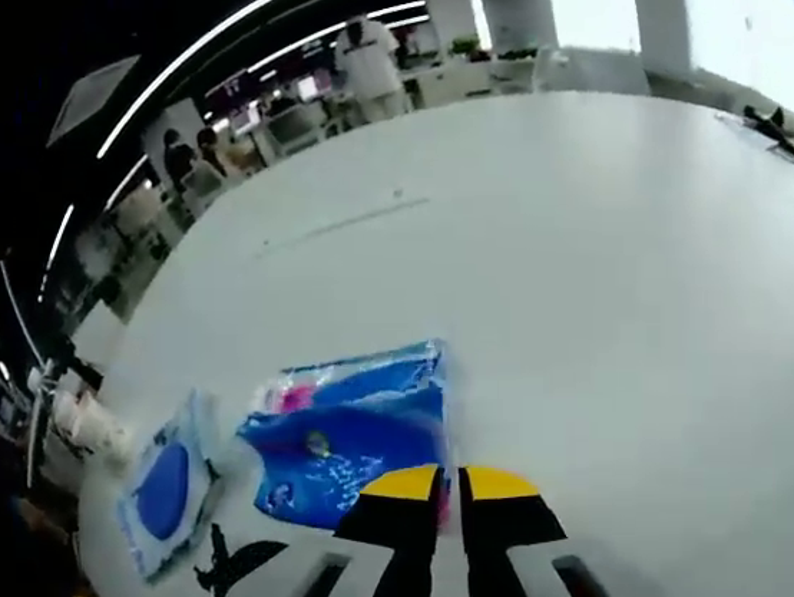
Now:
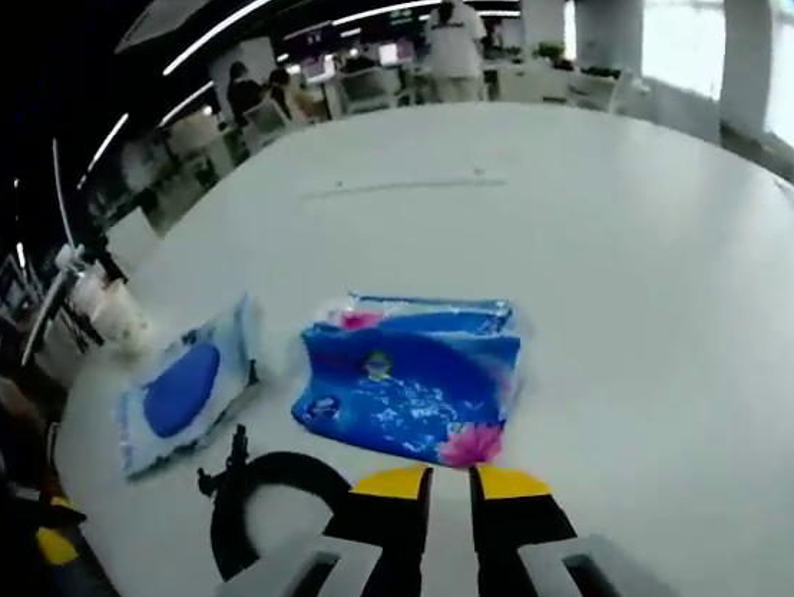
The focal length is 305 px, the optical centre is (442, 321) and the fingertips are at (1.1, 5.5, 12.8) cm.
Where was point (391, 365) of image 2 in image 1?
[329, 441]
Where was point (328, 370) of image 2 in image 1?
[277, 456]
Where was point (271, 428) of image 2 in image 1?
[241, 521]
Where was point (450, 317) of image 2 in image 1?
[381, 373]
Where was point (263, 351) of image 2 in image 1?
[222, 441]
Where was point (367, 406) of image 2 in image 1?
[317, 487]
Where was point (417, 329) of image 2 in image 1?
[345, 398]
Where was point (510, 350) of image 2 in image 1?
[436, 402]
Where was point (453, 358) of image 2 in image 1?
[383, 421]
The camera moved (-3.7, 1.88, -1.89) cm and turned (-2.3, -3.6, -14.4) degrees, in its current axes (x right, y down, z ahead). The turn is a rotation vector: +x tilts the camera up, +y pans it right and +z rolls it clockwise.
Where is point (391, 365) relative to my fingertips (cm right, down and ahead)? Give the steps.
Same point in image 1: (329, 441)
Lens distortion: too large to triangulate
Estimated depth: about 17.7 cm
Right of the camera = (x - centre x) * depth / focal length = (391 - 442) * 17.7 / 305 = -3.0 cm
Down from the camera = (y - centre y) * depth / focal length = (365 - 321) * 17.7 / 305 = 2.6 cm
Offset = (right, down, depth) - fingertips = (-3.0, 2.6, 17.7) - (1.1, 5.5, 12.8) = (-4.1, -2.9, 4.9) cm
If I closed now, would that point be between the fingertips? no
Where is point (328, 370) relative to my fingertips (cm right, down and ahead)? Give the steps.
Same point in image 1: (277, 456)
Lens distortion: too large to triangulate
Estimated depth: about 18.0 cm
Right of the camera: about -7.1 cm
Down from the camera: about 3.1 cm
Offset = (right, down, depth) - fingertips = (-7.1, 3.1, 18.0) - (1.1, 5.5, 12.8) = (-8.2, -2.4, 5.2) cm
If I closed now, would that point be between the fingertips? no
